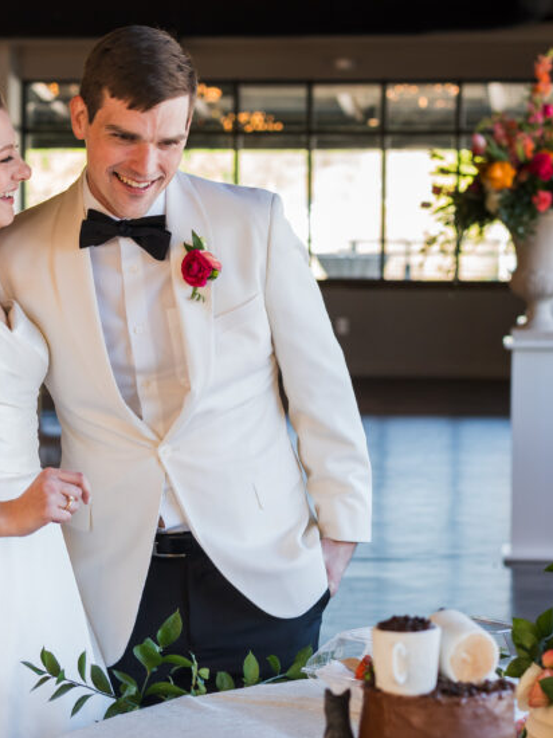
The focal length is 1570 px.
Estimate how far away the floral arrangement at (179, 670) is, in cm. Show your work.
Edges: (47, 699), (308, 646)
True size ≈ 35.9 cm
Size in the image = √((308 - 47)² + (699 - 646)²) = 266 px
Distance = focal length × true size / size in the image = 1570 × 35.9 / 266 = 211.9 cm
